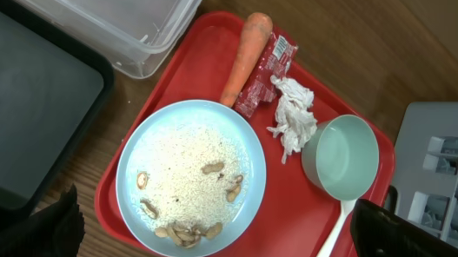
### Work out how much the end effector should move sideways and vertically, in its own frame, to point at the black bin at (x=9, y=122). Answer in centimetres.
20.9 left, 5.9 down

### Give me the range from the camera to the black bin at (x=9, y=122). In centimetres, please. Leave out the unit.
28.1

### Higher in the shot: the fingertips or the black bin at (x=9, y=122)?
the black bin at (x=9, y=122)

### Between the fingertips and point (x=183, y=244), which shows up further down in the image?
point (x=183, y=244)

